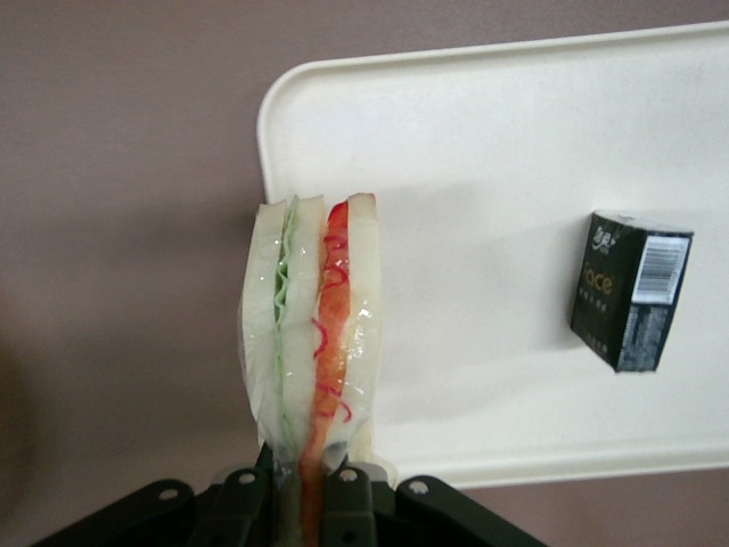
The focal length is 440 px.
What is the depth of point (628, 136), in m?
0.244
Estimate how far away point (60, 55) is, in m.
0.232
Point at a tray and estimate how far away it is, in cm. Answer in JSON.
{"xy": [490, 148], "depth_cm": 24.6}
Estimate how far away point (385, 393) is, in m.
0.291
